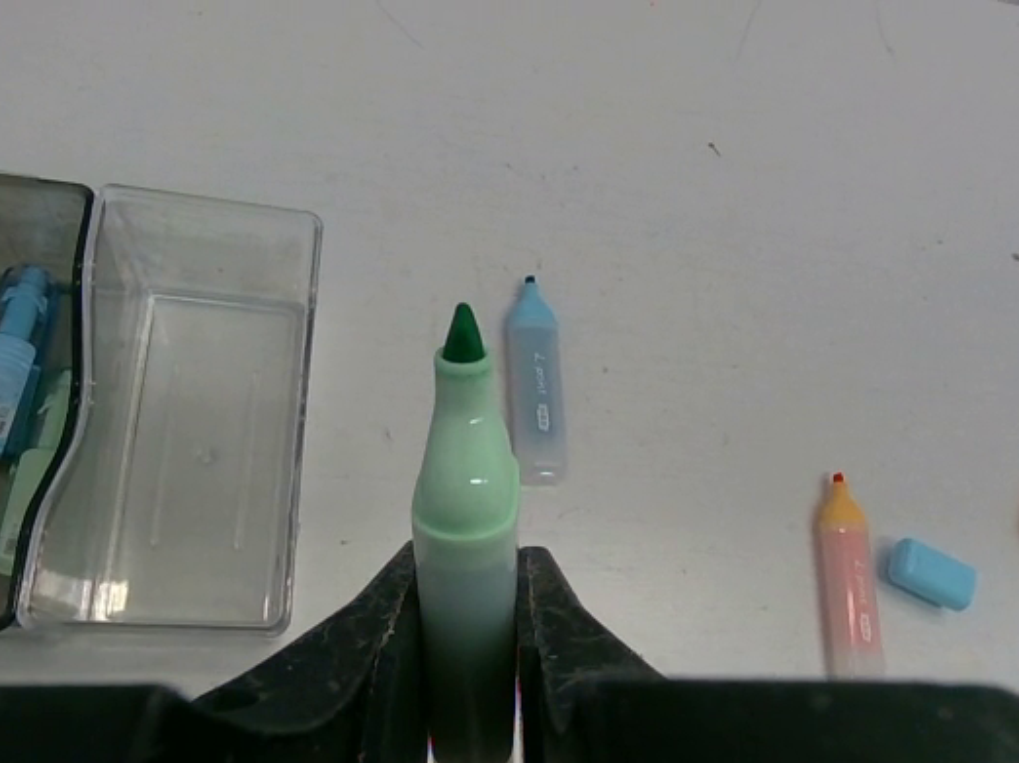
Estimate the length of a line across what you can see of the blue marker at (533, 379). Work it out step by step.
True size ~ 2.3 cm
Endpoints: (510, 381), (559, 378)
Apparent size = sqrt((559 - 510)**2 + (381 - 378)**2) = 49 px
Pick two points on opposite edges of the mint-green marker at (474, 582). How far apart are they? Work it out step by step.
True size ~ 1.4 cm
Endpoints: (417, 581), (514, 583)
Apparent size = sqrt((514 - 417)**2 + (583 - 581)**2) = 97 px
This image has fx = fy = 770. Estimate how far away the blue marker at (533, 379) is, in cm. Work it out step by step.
Distance from the camera = focal length * true size / apparent size = 770 * 2.3 / 49 = 36.1 cm
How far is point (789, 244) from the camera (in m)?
0.43
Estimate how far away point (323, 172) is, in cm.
37.4
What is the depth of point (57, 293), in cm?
31.7
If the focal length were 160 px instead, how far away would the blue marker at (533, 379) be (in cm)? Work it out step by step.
Distance from the camera = focal length * true size / apparent size = 160 * 2.3 / 49 = 7.5 cm
